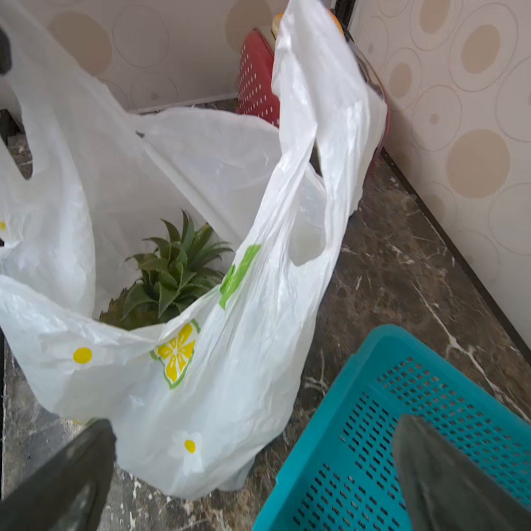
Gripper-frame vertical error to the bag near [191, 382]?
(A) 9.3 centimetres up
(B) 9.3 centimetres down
(B) 9.3 centimetres down
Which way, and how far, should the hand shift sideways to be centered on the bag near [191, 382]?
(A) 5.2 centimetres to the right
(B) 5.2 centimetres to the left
(B) 5.2 centimetres to the left
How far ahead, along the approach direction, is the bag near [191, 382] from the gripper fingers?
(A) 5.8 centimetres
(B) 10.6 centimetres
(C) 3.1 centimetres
(B) 10.6 centimetres
